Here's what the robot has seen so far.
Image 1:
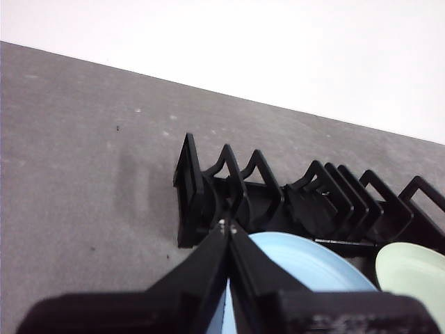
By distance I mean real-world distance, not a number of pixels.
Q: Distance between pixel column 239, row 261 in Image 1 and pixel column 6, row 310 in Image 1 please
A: 24.0 centimetres
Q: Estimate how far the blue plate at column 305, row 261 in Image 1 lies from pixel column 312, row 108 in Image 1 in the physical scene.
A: 61.4 centimetres
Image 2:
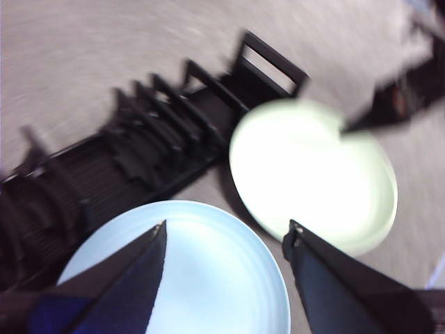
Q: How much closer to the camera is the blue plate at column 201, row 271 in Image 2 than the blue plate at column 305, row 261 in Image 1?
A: 5.9 centimetres
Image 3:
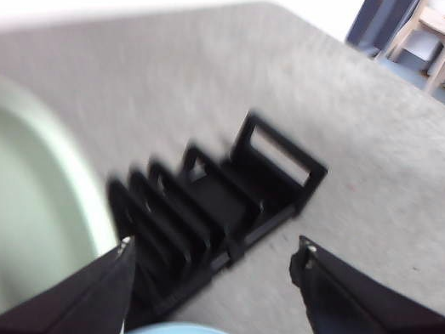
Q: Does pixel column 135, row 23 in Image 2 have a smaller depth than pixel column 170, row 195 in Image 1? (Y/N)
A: N
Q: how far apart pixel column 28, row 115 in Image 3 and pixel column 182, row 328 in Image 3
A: 21.7 centimetres
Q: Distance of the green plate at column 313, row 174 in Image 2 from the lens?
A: 40.6 centimetres
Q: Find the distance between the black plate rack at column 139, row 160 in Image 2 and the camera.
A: 36.1 centimetres
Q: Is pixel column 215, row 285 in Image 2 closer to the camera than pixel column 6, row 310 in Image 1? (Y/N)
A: N
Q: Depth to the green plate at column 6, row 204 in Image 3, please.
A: 26.4 centimetres
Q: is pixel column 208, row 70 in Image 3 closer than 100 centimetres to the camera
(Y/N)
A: Y
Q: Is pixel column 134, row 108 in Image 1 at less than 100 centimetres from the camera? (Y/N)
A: Y
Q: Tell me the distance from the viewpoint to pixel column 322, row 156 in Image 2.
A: 42.5 centimetres
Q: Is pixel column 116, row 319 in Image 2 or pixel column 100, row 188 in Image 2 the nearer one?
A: pixel column 116, row 319 in Image 2
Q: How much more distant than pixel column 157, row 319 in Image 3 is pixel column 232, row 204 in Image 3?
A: 5.9 centimetres
